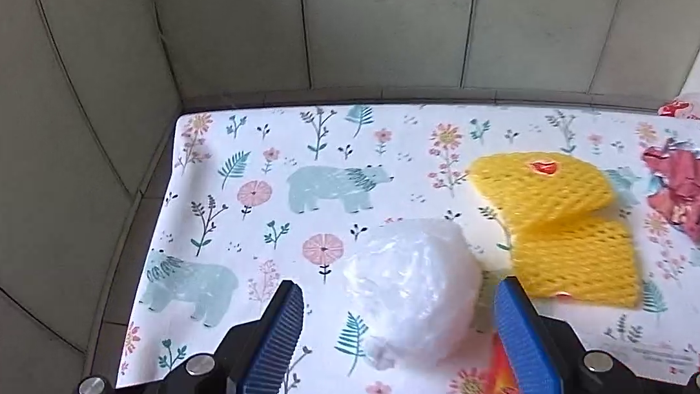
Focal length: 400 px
> Compute the norm of the vector from the floral cloth near (x=274, y=194) to the plastic bag near (x=413, y=273). In mm, please. Leave out the unit.
124
> Would you say the plastic bag near (x=413, y=273) is wider than 30 millimetres? Reply YES or NO.
YES
> At what distance from the camera does the floral cloth near (x=274, y=194) appear? In mm, please. Leave out the unit.
238
> I'd like the distance from the camera to the plastic bag near (x=413, y=273). In mm, please. Leave out the unit.
151
